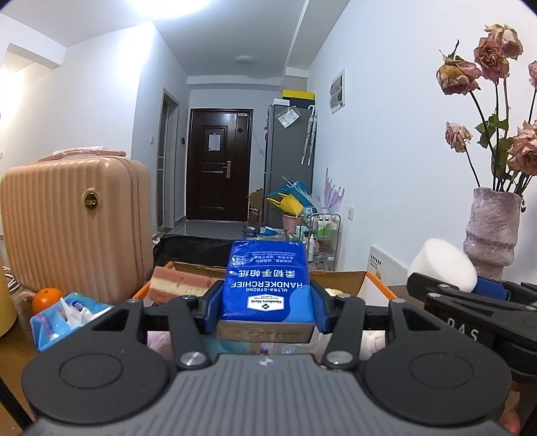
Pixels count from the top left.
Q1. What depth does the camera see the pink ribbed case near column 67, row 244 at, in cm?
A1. 28 cm.

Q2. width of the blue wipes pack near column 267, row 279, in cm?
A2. Approximately 5 cm.

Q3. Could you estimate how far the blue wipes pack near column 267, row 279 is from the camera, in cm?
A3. About 14 cm from the camera.

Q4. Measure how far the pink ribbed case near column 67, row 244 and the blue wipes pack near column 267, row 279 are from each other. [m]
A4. 0.33 m or so.

